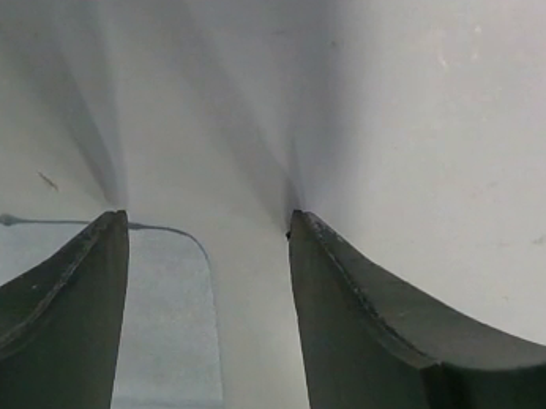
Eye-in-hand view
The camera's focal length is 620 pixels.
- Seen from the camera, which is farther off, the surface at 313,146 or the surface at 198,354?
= surface at 198,354
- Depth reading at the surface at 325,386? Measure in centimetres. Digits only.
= 11.3
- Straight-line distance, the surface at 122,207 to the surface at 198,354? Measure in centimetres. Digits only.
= 5.3
